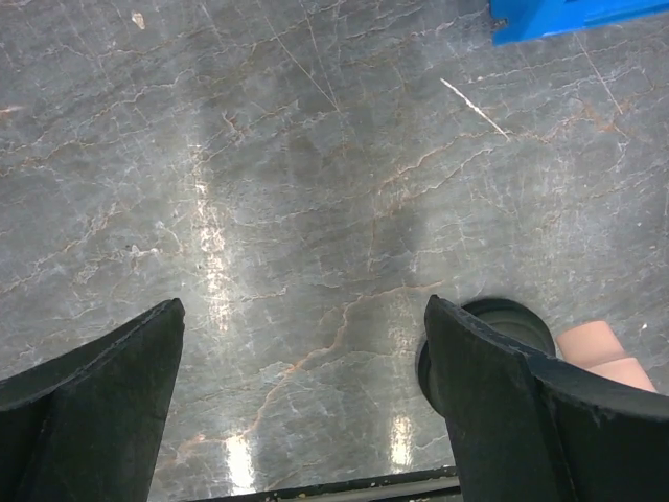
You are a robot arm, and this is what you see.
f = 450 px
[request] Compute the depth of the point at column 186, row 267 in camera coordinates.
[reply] 32.1 centimeters.
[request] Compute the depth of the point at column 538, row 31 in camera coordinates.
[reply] 26.5 centimeters.
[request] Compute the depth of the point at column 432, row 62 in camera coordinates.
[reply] 31.0 centimeters.
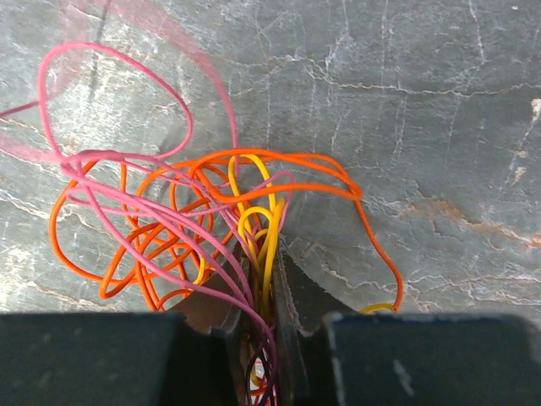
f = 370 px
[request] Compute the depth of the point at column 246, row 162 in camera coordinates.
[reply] 14.0 centimeters.
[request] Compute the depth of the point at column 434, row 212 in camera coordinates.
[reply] 14.6 centimeters.
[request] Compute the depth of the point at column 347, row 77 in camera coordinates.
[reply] 13.2 centimeters.
